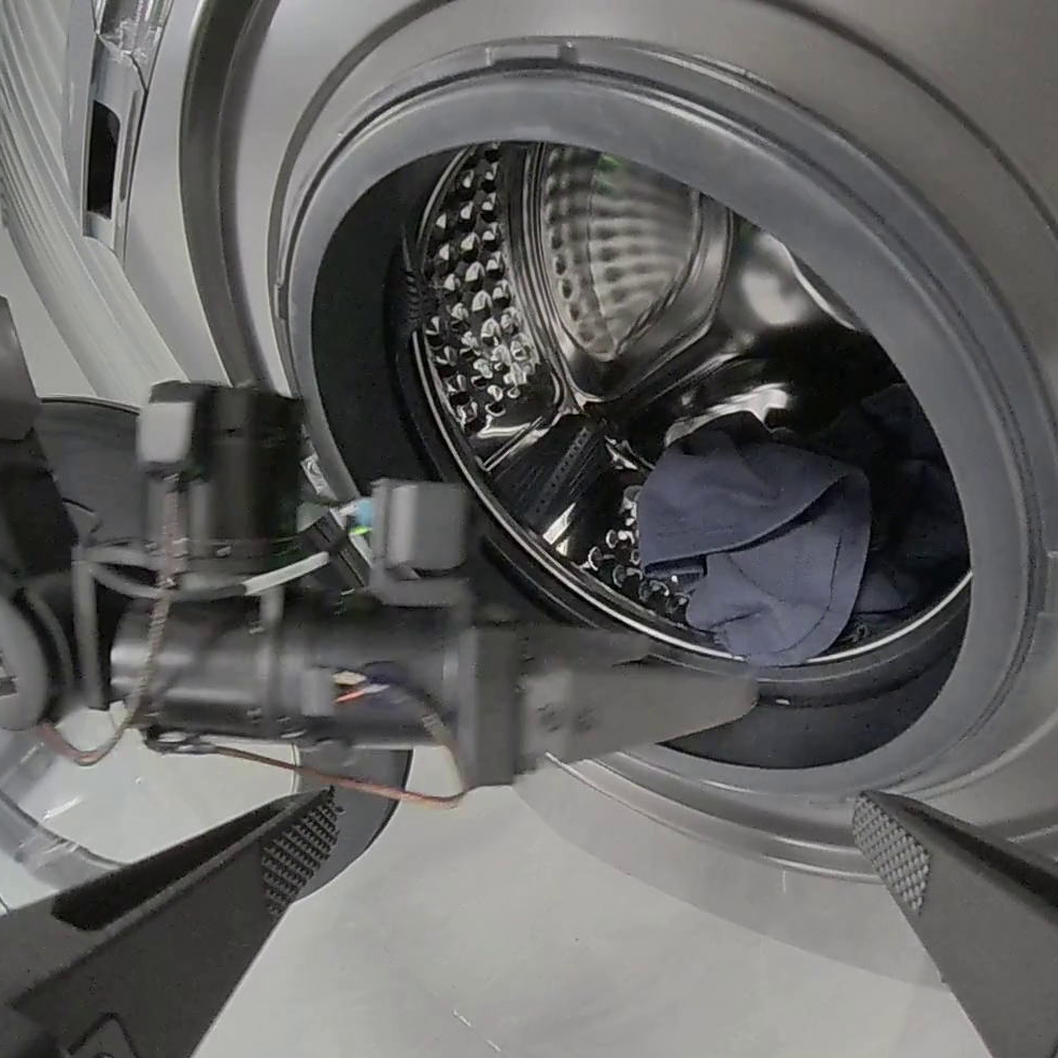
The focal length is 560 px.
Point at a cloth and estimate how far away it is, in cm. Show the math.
Pixel: (762, 525)
Opposite edges: (708, 632), (798, 446)
Apparent size = √((798 − 708)² + (632 − 446)²) = 207 px
Physical size ≈ 12.1 cm
Depth = focal length × physical size ÷ apparent size = 560 × 12.1 ÷ 207 = 32.7 cm
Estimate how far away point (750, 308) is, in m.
0.40
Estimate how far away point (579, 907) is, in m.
0.55
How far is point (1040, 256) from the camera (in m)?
0.08
